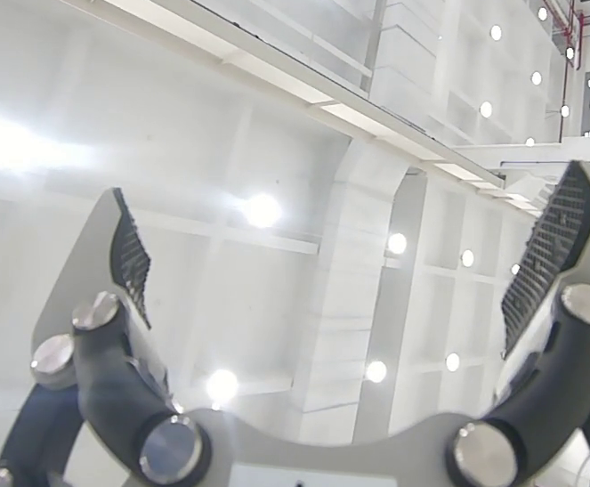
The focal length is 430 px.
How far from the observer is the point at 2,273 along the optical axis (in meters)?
2.530

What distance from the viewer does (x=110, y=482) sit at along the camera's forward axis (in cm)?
300.4

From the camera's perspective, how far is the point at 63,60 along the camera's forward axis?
8.059 ft

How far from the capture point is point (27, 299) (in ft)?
8.532

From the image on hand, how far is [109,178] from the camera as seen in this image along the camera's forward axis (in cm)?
272.1

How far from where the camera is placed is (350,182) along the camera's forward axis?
12.232 feet
